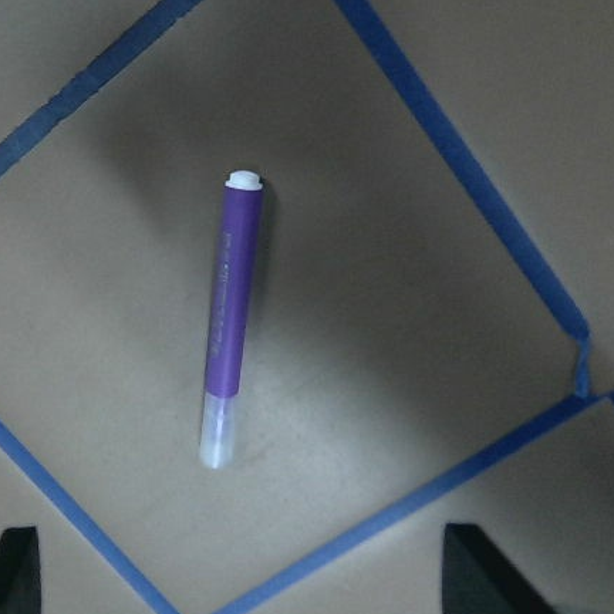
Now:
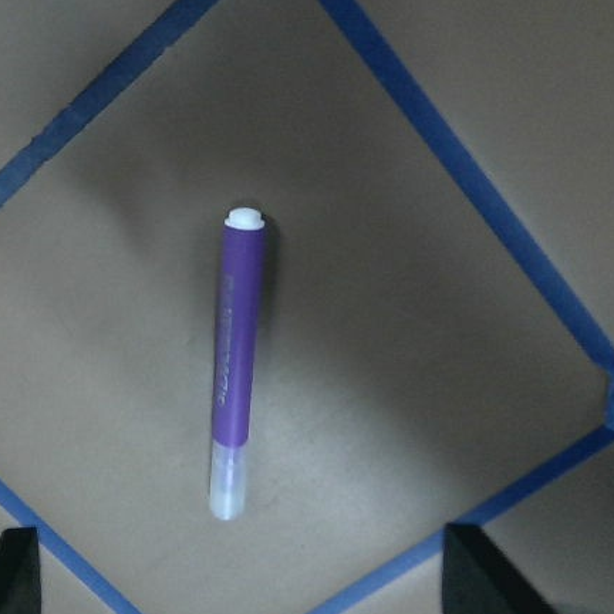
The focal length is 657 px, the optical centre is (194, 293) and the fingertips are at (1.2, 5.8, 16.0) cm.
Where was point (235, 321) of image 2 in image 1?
[231, 277]
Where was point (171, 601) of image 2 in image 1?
[159, 550]
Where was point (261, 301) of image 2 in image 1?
[257, 261]
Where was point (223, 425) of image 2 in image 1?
[216, 376]
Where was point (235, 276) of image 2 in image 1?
[233, 233]
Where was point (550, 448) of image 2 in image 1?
[523, 414]
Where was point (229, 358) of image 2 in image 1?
[224, 312]
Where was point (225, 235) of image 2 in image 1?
[225, 194]
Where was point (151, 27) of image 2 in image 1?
out of view
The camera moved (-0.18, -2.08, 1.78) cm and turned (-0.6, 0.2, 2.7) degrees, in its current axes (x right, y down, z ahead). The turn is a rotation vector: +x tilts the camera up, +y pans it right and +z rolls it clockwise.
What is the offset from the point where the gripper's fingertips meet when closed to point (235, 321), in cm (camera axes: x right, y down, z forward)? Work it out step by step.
Match in image 1: (231, 277)
Lens distortion: small
Without the rotation = (231, 277) rotated by (0.6, -0.2, -2.7) degrees = (228, 268)
Shift in y = 268 - 321 = -53 px
Pixels from centre = 268 - 293 = -25 px
Depth = (focal length * move down - pixels from centre * move ahead) / shift = (657 * (-2.08) - (-25) * 1.78) / (-53) = (-1366.56 - (-44.5)) / (-53) = -1322.06 / (-53) = 24.9 cm
Right of the camera = (x - centre x) * depth / focal length = (235 - 194) * 24.9 / 657 = 1.6 cm
Down from the camera = (y - centre y) * depth / focal length = (321 - 293) * 24.9 / 657 = 1.1 cm
From the fingertips = (right, down, depth) - fingertips = (1.6, 1.1, 24.9) - (1.2, 5.8, 16.0) = (0.4, -4.7, 8.9) cm
Between the fingers? no
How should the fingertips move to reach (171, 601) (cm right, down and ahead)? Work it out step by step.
Match in image 1: (159, 550)
Lens distortion: small
Without the rotation = (159, 550) rotated by (0.6, -0.2, -2.7) degrees = (169, 544)
Shift in y = 544 - 601 = -57 px
Pixels from centre = 544 - 293 = 251 px
Depth = (focal length * move down - pixels from centre * move ahead) / shift = (657 * (-2.08) - 251 * 1.78) / (-57) = (-1366.56 - 446.78) / (-57) = -1813.34 / (-57) = 31.8 cm
Right of the camera = (x - centre x) * depth / focal length = (171 - 194) * 31.8 / 657 = -1.1 cm
Down from the camera = (y - centre y) * depth / focal length = (601 - 293) * 31.8 / 657 = 14.9 cm
From the fingertips = (right, down, depth) - fingertips = (-1.1, 14.9, 31.8) - (1.2, 5.8, 16.0) = (-2.3, 9.1, 15.8) cm
Between the fingers? no
